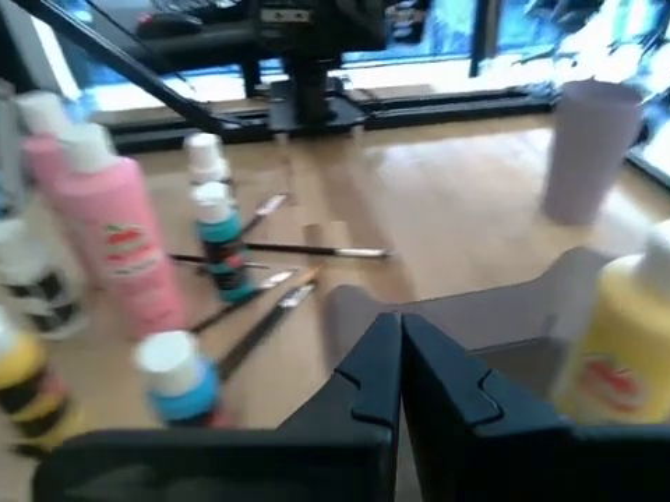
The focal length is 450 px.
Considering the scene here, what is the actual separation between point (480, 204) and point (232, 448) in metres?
0.49

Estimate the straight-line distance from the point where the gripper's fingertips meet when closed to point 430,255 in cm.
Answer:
32.7

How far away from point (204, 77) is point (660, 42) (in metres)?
3.94

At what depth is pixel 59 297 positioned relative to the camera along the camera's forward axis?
0.35m

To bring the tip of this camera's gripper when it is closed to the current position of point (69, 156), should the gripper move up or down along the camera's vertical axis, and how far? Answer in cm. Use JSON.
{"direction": "up", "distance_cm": 7.5}

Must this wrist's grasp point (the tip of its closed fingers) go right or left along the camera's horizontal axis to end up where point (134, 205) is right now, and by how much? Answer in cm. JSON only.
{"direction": "left", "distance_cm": 14.7}

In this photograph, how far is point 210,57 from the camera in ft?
2.96

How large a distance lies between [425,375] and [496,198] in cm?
46.3

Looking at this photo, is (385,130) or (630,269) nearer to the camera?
(630,269)

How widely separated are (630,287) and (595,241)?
0.948 feet

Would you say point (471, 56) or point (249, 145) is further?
point (471, 56)

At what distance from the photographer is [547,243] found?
1.415ft

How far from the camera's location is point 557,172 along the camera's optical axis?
43.3cm

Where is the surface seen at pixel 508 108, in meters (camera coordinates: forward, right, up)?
(0.677, 0.267, 0.220)

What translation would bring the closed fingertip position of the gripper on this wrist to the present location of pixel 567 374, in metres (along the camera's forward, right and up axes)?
(0.108, 0.098, -0.042)

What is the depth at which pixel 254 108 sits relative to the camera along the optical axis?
725 millimetres

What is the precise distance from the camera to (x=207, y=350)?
13.89 inches

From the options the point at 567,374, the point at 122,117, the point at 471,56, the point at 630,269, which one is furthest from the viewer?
the point at 471,56

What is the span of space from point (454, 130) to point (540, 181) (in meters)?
0.17

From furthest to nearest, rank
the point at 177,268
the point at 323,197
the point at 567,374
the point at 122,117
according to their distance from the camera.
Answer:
the point at 122,117 > the point at 323,197 > the point at 177,268 > the point at 567,374

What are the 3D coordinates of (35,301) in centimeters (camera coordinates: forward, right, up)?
(34.3, -21.9, -3.7)

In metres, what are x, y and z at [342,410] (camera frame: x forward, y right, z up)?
(0.061, 0.001, -0.021)

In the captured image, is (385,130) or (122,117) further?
(122,117)

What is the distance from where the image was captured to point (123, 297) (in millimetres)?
334

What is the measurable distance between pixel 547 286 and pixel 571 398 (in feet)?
0.37

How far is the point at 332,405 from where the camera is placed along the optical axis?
62 millimetres

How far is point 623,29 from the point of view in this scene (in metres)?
3.38
